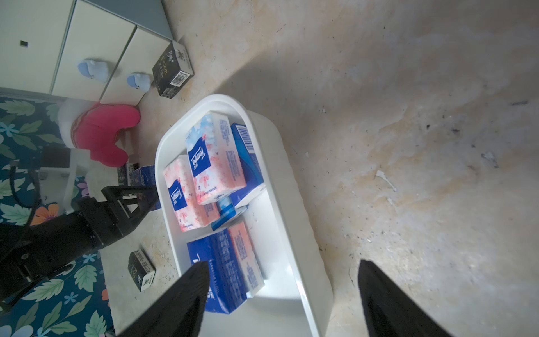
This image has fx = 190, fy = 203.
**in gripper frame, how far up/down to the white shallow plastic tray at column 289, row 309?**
14.7 cm down.

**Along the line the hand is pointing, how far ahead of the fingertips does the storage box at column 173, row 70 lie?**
22.8 cm.

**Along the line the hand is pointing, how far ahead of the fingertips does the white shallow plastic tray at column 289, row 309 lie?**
6.2 cm.

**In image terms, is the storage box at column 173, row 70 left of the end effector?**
Yes.

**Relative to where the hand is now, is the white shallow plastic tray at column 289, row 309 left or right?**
Right.

